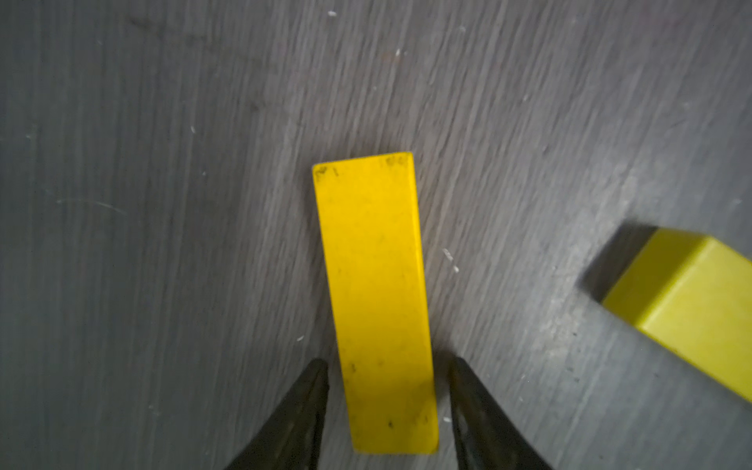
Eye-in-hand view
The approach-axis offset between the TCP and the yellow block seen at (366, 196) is 0.007 m.
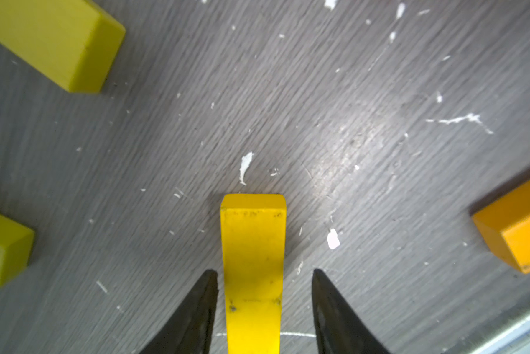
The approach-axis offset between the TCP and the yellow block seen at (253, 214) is 0.005 m.
